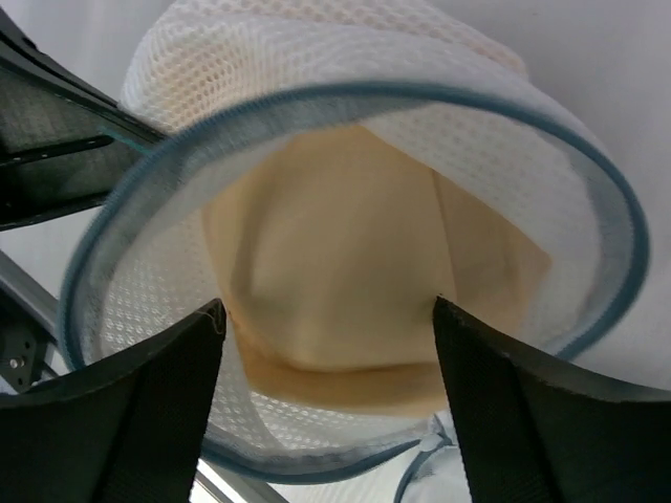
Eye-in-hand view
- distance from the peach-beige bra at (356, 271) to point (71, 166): 12.3cm.
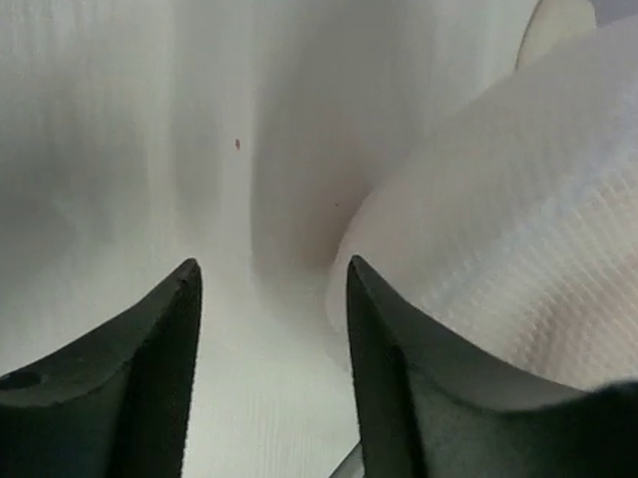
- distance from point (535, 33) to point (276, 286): 38.6cm.
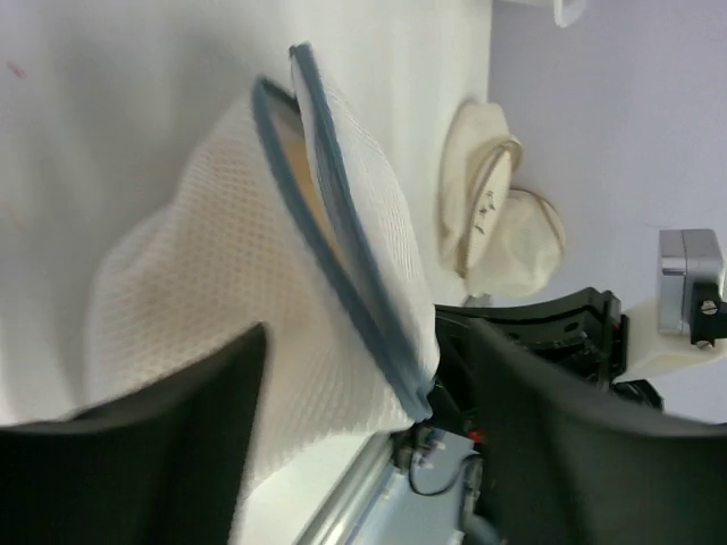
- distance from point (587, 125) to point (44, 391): 67.8cm.
